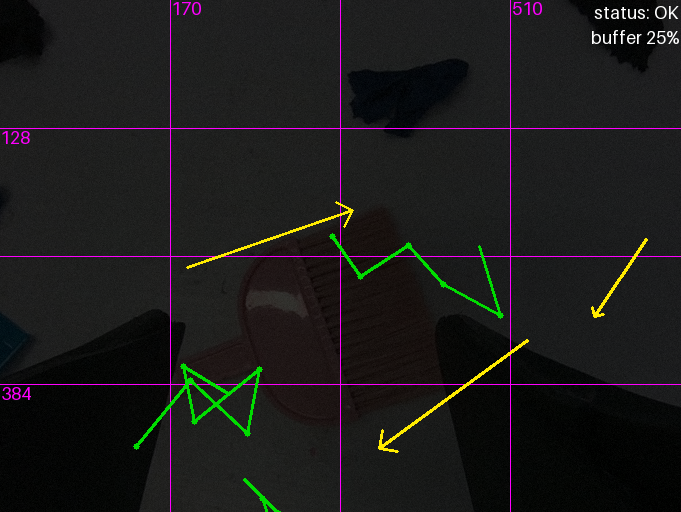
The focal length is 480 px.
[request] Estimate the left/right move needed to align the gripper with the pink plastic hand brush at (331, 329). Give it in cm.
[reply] 1.3 centimetres to the right
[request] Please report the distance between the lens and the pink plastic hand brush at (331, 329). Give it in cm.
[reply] 29.8 centimetres
